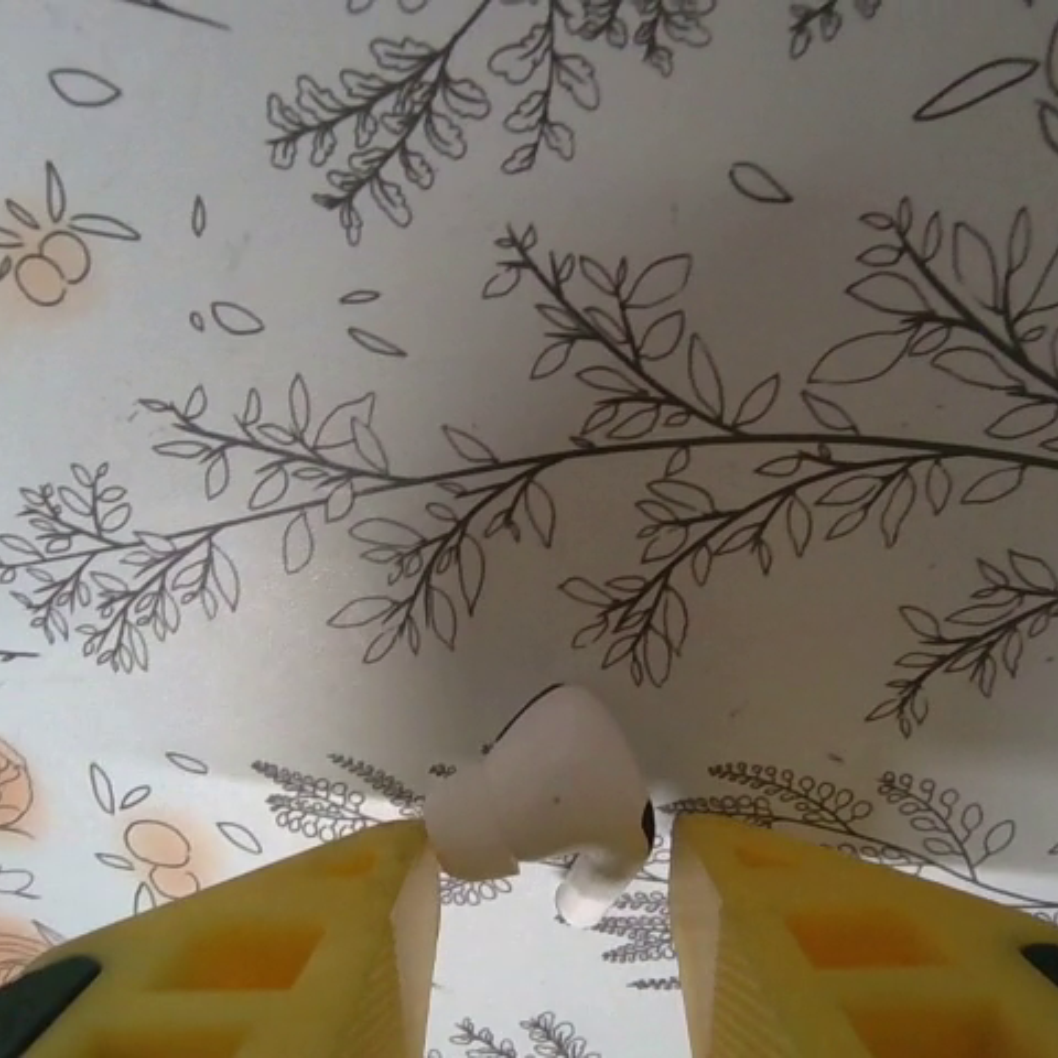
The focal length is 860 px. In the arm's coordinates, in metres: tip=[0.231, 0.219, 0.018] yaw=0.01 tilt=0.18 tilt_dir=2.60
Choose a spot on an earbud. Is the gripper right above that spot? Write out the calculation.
Earbud: pixel (560, 787)
Going straight down, the gripper lands at: (555, 854)
Offset right in the picture ≈ 0.001 m
Offset up in the picture ≈ 0.008 m
Picture right, in the arm's axes = (cos(yaw), sin(yaw)) = (cos(0.01), sin(0.01)) = (1.000, 0.010)
Picture up, in the arm's axes = (-sin(yaw), cos(yaw)) = (-0.010, 1.000)
Move = offset right × picture right + offset up × picture up = 0.001 × (1.000, 0.010) + 0.008 × (-0.010, 1.000) = (0.001, 0.008) m
Goal = tip + move = (0.231, 0.219) + (0.001, 0.008) = (0.232, 0.227) m
Length of the move = √(0.001² + 0.008²) = 0.008 m
Lined up (within 0.02 m)? 0.008 < 0.02, so yes
